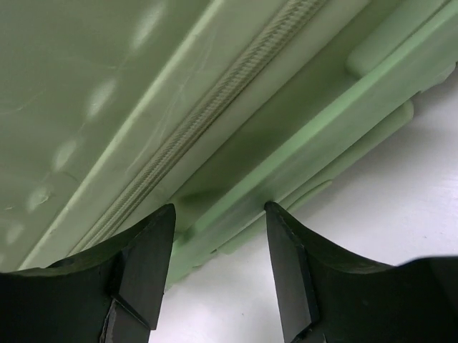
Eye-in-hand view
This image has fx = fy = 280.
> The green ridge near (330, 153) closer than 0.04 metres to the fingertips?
no
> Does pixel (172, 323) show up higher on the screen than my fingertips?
no
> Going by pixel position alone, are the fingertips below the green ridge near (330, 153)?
yes
